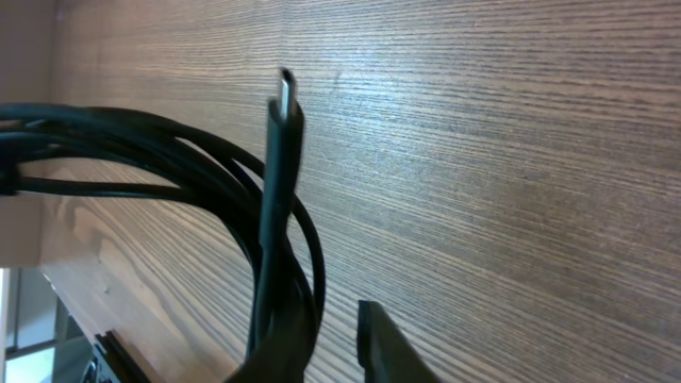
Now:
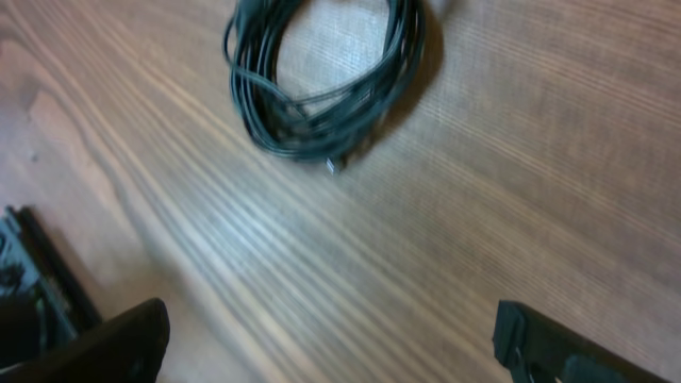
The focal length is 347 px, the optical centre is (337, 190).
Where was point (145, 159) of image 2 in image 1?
[175, 273]
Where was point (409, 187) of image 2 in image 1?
[341, 250]
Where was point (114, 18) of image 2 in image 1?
[136, 173]
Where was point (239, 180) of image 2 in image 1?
[236, 273]
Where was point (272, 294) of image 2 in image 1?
hidden
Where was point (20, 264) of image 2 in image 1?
[109, 380]
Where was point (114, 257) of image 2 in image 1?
[171, 358]
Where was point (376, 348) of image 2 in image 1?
out of view
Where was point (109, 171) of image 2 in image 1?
[155, 289]
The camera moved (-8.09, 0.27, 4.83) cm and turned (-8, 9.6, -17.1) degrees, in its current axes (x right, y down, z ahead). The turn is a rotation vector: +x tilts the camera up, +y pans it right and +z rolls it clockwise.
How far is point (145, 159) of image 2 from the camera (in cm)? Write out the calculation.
Match in image 1: (175, 273)
Lens distortion: small
With the camera's turn undone = (175, 273) rotated by (8, -9.6, 17.1) degrees = (89, 165)
Disparity in x = 89 - 145 = -56 px
Pixels from centre = 89 - 337 = -248 px
Depth = (focal length × move right - pixels from centre × move ahead) / disparity = (347 × (-8.09) - (-248) × 4.83) / (-56) = (-2807.23 - (-1197.84)) / (-56) = -1609.39 / (-56) = 28.7 cm
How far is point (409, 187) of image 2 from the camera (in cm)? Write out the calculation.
Match in image 1: (341, 250)
Lens distortion: small
With the camera's turn undone = (341, 250) rotated by (8, -9.6, 17.1) degrees = (273, 192)
Disparity in x = 273 - 409 = -136 px
Pixels from centre = 273 - 337 = -64 px
Depth = (focal length × move right - pixels from centre × move ahead) / disparity = (347 × (-8.09) - (-64) × 4.83) / (-136) = (-2807.23 - (-309.12)) / (-136) = -2498.11 / (-136) = 18.4 cm
